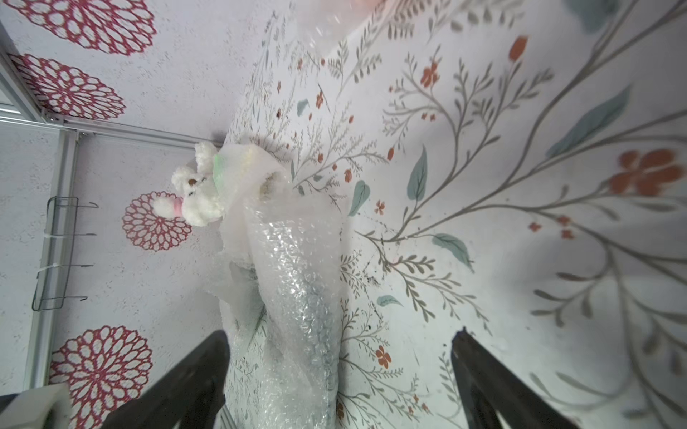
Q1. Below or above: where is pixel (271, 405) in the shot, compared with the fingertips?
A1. below

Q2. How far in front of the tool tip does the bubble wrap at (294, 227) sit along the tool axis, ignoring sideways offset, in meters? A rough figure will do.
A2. ~0.12 meters

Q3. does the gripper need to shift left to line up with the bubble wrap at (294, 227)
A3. yes

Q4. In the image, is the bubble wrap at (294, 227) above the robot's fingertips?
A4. yes

